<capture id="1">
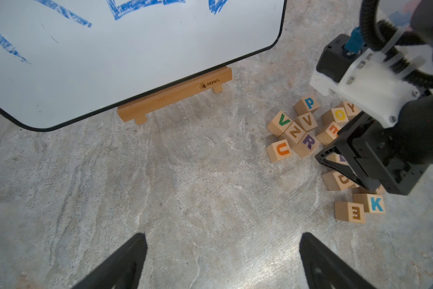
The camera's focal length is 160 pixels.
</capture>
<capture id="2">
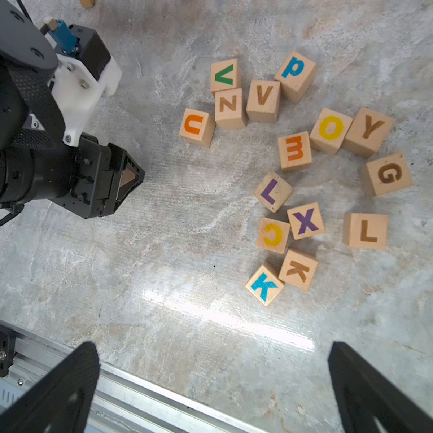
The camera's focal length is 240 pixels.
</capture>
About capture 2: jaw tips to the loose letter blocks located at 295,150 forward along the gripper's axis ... 0.180m
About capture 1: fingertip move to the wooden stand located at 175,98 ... left: 0.079m / up: 0.036m / forward: 0.206m
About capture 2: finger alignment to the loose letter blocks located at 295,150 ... right: 0.074m / up: 0.035m
